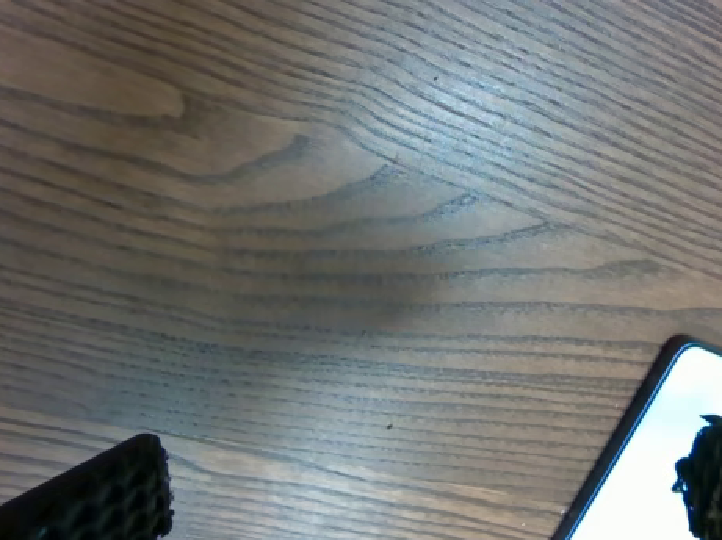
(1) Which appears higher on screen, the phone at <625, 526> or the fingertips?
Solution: the fingertips
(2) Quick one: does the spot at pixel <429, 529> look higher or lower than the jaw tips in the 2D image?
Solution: lower
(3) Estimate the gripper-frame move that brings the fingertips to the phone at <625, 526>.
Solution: 10.1 centimetres right, 13.8 centimetres down and 9.5 centimetres forward
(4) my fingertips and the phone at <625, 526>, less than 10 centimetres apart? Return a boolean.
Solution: false
